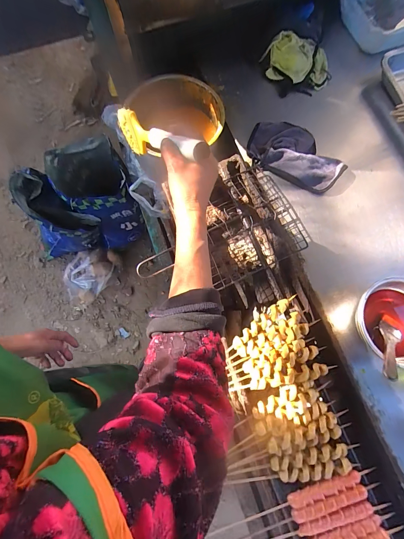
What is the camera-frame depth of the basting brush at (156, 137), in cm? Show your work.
Opposite edges: (118, 122), (207, 156)
Real size parallel to the image plane: about 15.3 cm
Size in pixels = sqrt((207 - 118)^2 + (156 - 122)^2) = 95 px
Focal length: about 280 px
Depth = focal length * real size / size in pixels = 280 * 15.3 / 95 = 45.1 cm
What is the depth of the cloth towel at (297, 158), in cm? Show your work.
Opposite edges: (251, 133), (340, 176)
Real size parallel to the image plane: about 21.9 cm
Size in pixels = sqrt((340 - 251)^2 + (176 - 133)^2) = 99 px
Depth = focal length * real size / size in pixels = 280 * 21.9 / 99 = 61.9 cm
